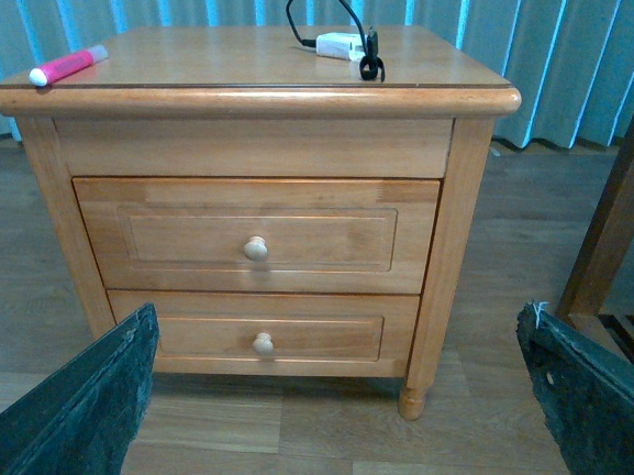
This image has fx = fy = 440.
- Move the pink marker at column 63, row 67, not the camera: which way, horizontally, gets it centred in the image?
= right
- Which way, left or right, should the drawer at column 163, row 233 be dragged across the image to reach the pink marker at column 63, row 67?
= left
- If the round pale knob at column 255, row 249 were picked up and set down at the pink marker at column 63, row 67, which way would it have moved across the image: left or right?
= left
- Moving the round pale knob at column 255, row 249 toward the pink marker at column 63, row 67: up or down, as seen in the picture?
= up
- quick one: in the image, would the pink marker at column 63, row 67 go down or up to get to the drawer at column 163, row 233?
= down
